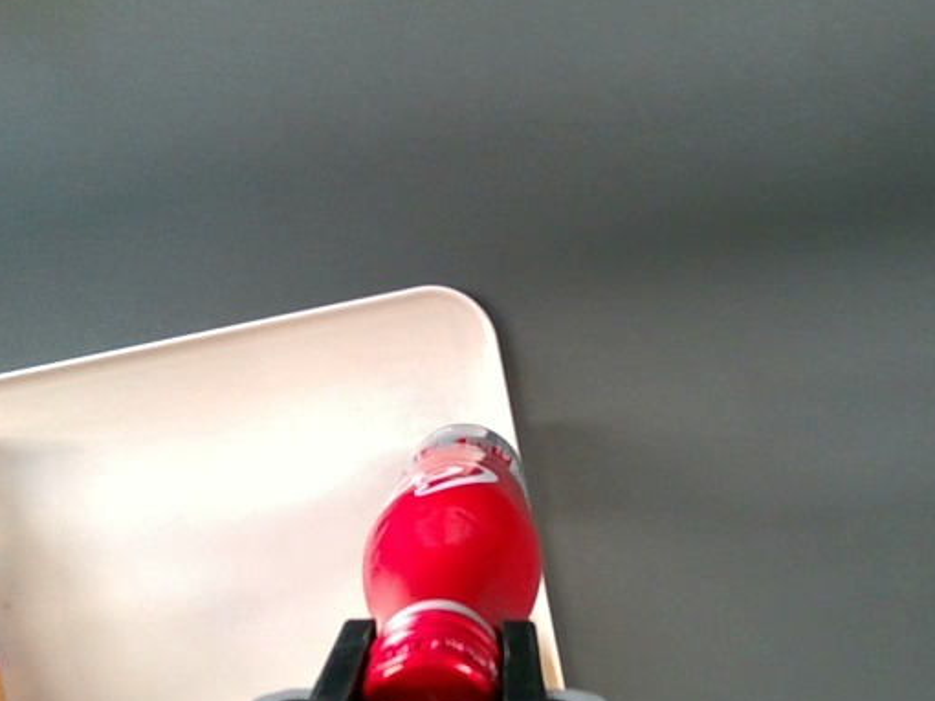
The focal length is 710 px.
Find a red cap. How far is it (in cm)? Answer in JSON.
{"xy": [431, 681], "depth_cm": 12.3}
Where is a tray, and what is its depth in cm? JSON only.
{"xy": [178, 494], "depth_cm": 38.7}
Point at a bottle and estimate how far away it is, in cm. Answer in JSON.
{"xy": [451, 553], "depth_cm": 16.6}
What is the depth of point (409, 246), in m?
0.372
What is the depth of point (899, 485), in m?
0.378
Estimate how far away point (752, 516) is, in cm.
38.2
